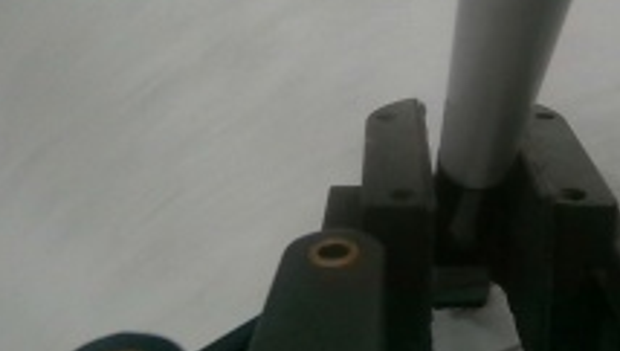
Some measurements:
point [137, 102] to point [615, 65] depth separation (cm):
8
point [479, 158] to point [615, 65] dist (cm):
5
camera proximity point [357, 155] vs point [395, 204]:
point [395, 204]
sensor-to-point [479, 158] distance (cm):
8
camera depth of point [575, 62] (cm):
12
